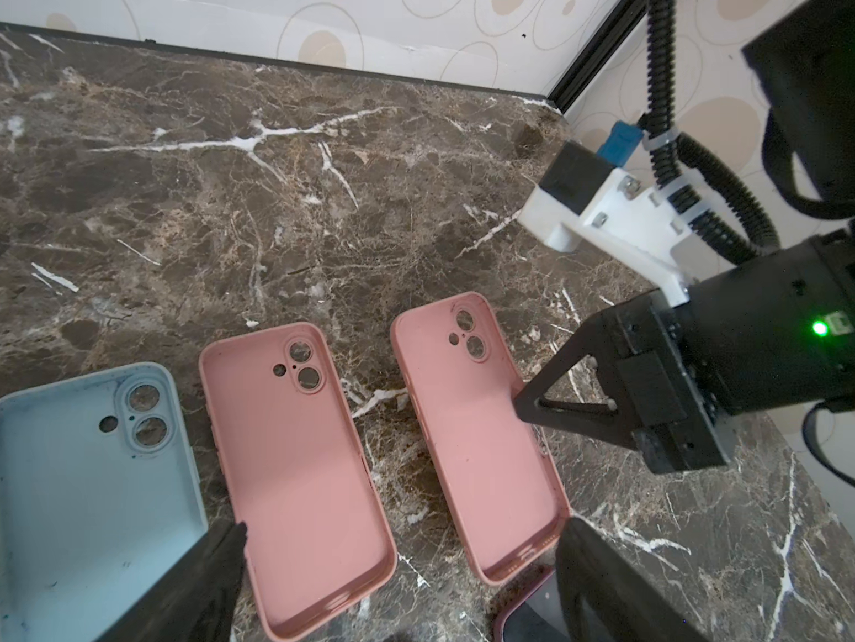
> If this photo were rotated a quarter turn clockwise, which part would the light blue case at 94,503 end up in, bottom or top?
top
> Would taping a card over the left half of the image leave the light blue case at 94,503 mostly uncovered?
no
